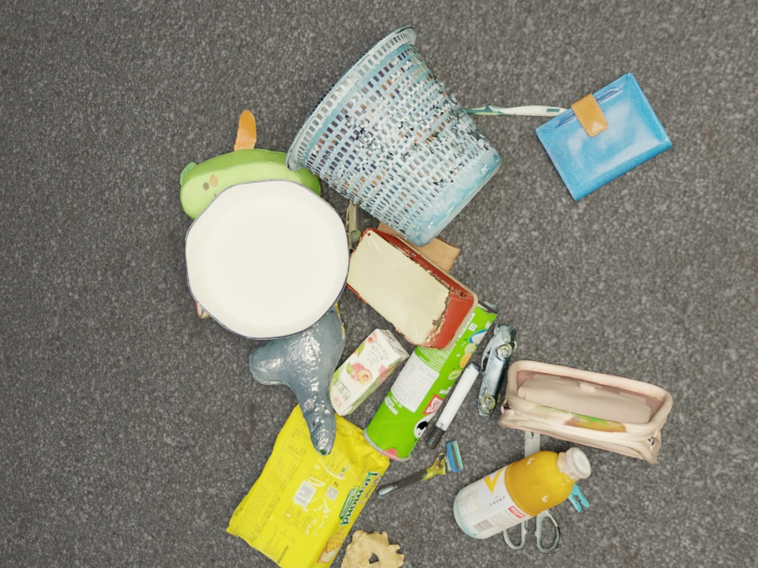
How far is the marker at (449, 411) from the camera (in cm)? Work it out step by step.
Edges: (476, 364), (427, 447)
Physical size across the line of sight ≈ 12.8 cm
Size in pixels = √((476 - 427)² + (447 - 364)²) = 96 px
Focal length ≈ 720 px
Depth = focal length × physical size / size in pixels = 720 × 12.8 / 96 = 96.0 cm
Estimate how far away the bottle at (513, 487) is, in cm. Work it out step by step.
Edges: (456, 522), (586, 456)
Physical size across the line of sight ≈ 17.8 cm
Size in pixels = √((586 - 456)² + (522 - 456)²) = 146 px
Depth = focal length × physical size / size in pixels = 720 × 17.8 / 146 = 87.8 cm
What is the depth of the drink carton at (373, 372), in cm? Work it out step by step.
Edges: (396, 338), (331, 405)
Physical size across the line of sight ≈ 12.7 cm
Size in pixels = √((396 - 331)² + (405 - 338)²) = 93 px
Depth = focal length × physical size / size in pixels = 720 × 12.7 / 93 = 98.3 cm
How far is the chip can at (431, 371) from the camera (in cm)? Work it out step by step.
Edges: (480, 301), (383, 454)
Physical size across the line of sight ≈ 23.6 cm
Size in pixels = √((480 - 383)² + (454 - 301)²) = 181 px
Depth = focal length × physical size / size in pixels = 720 × 23.6 / 181 = 93.9 cm
